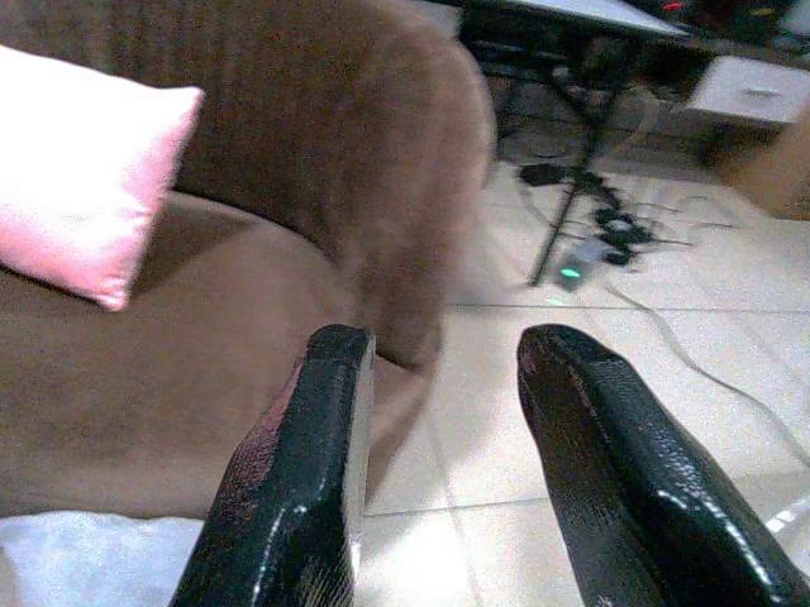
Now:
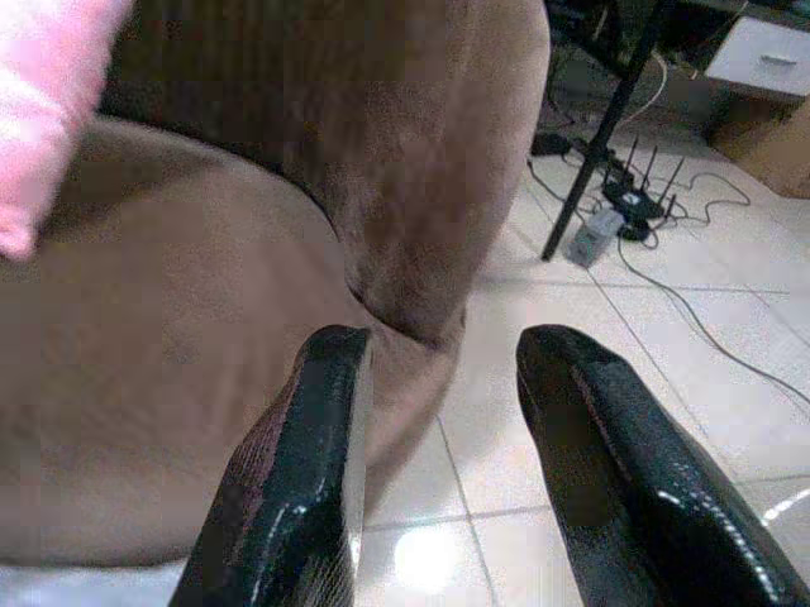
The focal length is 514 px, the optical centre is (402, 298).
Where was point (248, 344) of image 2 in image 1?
[273, 369]
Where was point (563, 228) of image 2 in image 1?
[551, 254]
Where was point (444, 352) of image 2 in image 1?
[421, 374]
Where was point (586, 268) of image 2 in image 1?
[571, 292]
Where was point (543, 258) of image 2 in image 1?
[530, 283]
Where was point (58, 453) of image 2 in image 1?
[149, 445]
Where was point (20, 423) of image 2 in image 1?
[125, 424]
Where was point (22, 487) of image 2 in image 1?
[129, 466]
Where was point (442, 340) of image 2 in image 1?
[419, 364]
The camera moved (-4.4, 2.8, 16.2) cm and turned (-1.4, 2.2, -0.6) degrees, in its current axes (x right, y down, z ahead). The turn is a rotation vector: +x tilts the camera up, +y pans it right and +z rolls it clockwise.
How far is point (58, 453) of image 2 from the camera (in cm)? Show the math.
Same point in image 1: (149, 445)
Lens distortion: small
Corrected for the turn = (149, 445) rotated by (1.4, -2.2, 0.6) degrees = (124, 432)
Disparity in x = 124 − 58 = 66 px
Pixels from centre = 124 − 402 = -278 px
Depth = (focal length × move right − pixels from centre × move ahead) ÷ disparity = (514 × (-4.4) − (-278) × 16.2) ÷ 66 = (-2261.6 − (-4503.6)) ÷ 66 = 2242 ÷ 66 = 34.0 cm
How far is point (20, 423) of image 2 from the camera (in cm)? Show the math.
Same point in image 1: (125, 424)
Lens distortion: small
Corrected for the turn = (125, 424) rotated by (1.4, -2.2, 0.6) degrees = (99, 410)
Disparity in x = 99 − 20 = 79 px
Pixels from centre = 99 − 402 = -303 px
Depth = (focal length × move right − pixels from centre × move ahead) ÷ disparity = (514 × (-4.4) − (-303) × 16.2) ÷ 79 = (-2261.6 − (-4908.6)) ÷ 79 = 2647 ÷ 79 = 33.5 cm
